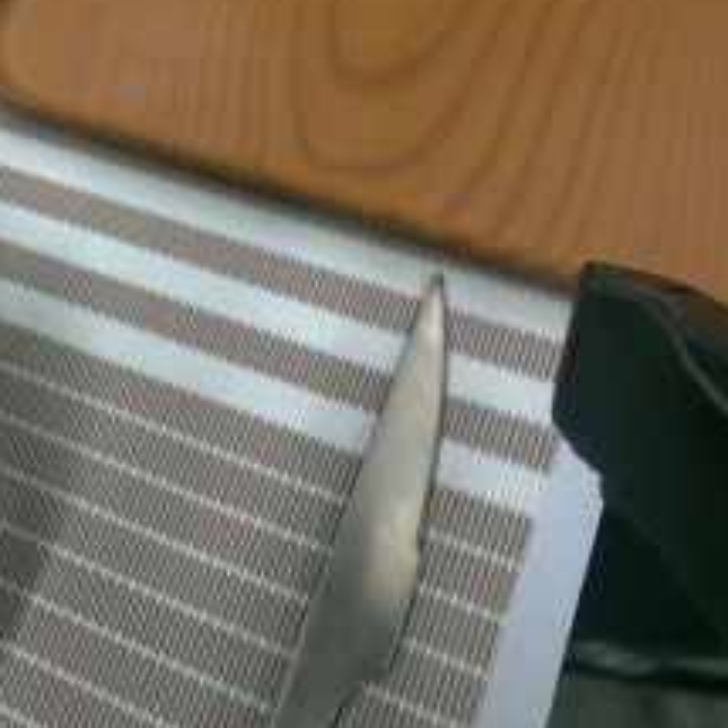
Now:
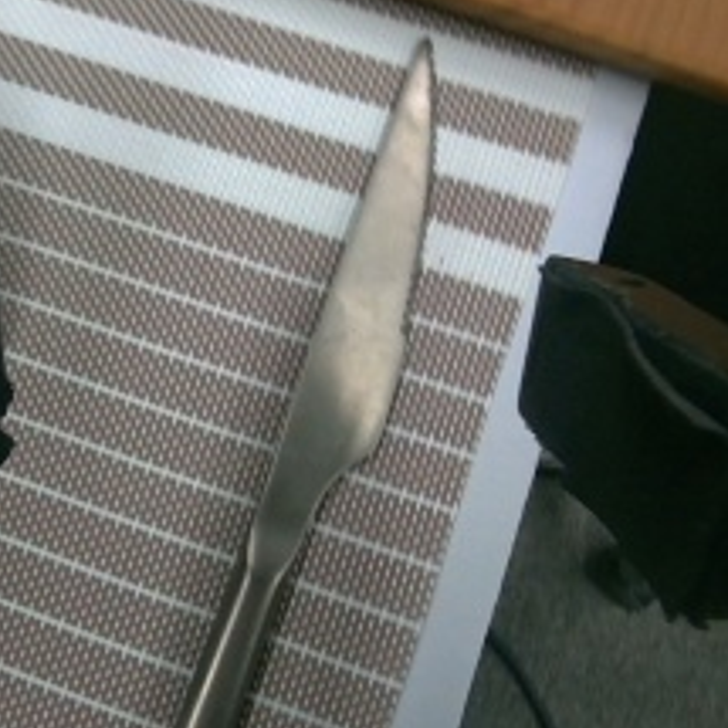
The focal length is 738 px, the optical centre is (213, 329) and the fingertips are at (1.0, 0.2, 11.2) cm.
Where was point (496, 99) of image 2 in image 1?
[504, 330]
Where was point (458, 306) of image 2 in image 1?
[472, 523]
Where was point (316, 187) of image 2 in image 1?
[338, 406]
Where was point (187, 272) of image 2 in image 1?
[219, 480]
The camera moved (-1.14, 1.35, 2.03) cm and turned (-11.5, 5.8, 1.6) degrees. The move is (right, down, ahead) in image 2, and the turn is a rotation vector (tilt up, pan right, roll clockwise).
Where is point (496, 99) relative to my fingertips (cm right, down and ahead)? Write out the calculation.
Match in image 1: (504, 330)
Lens distortion: small
Corrected for the turn = (504, 330) rotated by (11.5, -5.8, -1.6) degrees = (423, 175)
Disparity in y = 175 - 99 = 76 px
Pixels from centre = 175 - 329 = -154 px
Depth = (focal length · move down - pixels from centre · move ahead) / disparity = (738 · 1.35 - (-154) · 2.03) / 76 = (996.3 - (-312.62)) / 76 = 1308.92 / 76 = 17.2 cm
Right of the camera = (x - centre x) · depth / focal length = (496 - 213) · 17.2 / 738 = 6.6 cm
Down from the camera = (y - centre y) · depth / focal length = (99 - 329) · 17.2 / 738 = -5.4 cm
From the fingertips = (right, down, depth) - fingertips = (6.6, -5.4, 17.2) - (1.0, 0.2, 11.2) = (5.6, -5.6, 6.0) cm
Would the fingertips close on that exact spot? no
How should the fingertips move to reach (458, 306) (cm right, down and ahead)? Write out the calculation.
Match in image 1: (472, 523)
Lens distortion: small
Corrected for the turn = (472, 523) rotated by (11.5, -5.8, -1.6) degrees = (387, 361)
Disparity in x = 387 - 458 = -71 px
Pixels from centre = 387 - 213 = 174 px
Depth = (focal length · move right - pixels from centre · move ahead) / disparity = (738 · (-1.14) - 174 · 2.03) / (-71) = (-841.32 - 353.22) / (-71) = -1194.54 / (-71) = 16.8 cm
Right of the camera = (x - centre x) · depth / focal length = (458 - 213) · 16.8 / 738 = 5.6 cm
Down from the camera = (y - centre y) · depth / focal length = (306 - 329) · 16.8 / 738 = -0.5 cm
From the fingertips = (right, down, depth) - fingertips = (5.6, -0.5, 16.8) - (1.0, 0.2, 11.2) = (4.6, -0.7, 5.6) cm
Would the fingertips close on that exact spot? no
